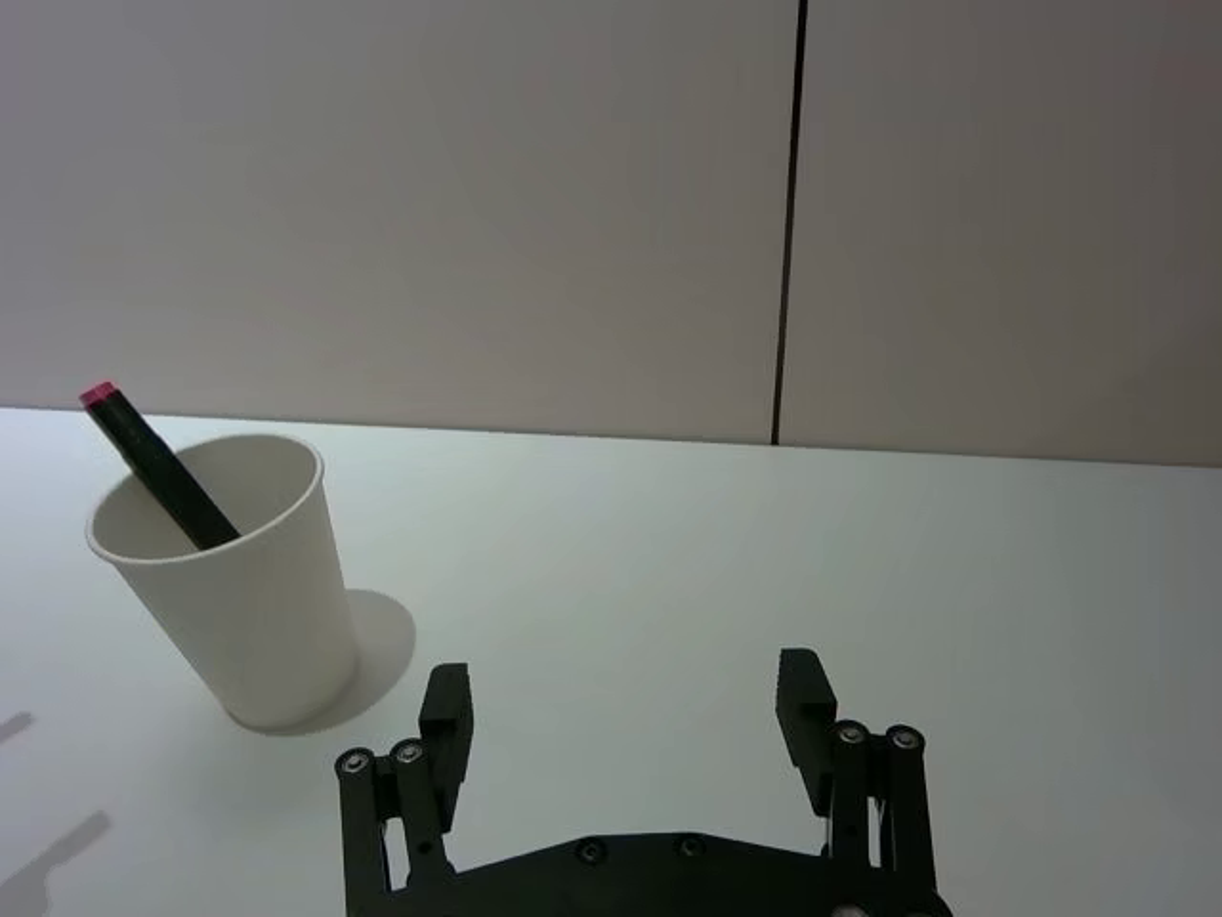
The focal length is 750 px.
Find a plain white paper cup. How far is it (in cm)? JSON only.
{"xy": [252, 610], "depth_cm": 29.0}
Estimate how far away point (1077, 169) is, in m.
0.374
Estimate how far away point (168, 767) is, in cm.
32.7
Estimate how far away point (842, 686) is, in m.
0.342
